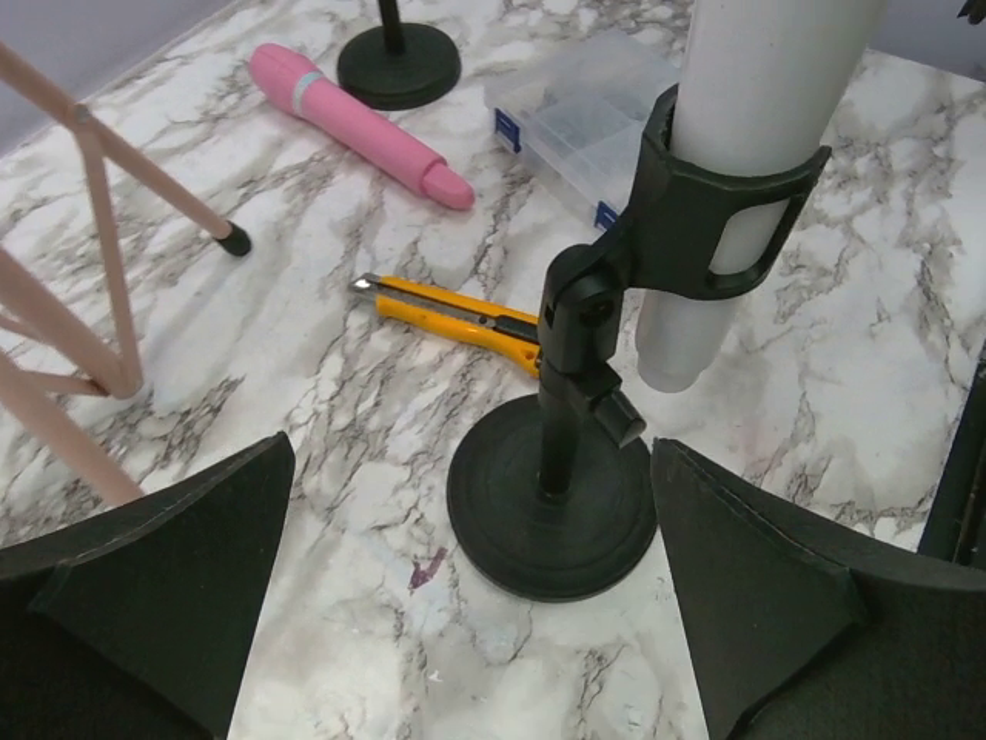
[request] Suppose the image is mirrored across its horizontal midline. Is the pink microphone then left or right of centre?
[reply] left
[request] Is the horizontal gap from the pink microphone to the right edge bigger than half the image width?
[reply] yes
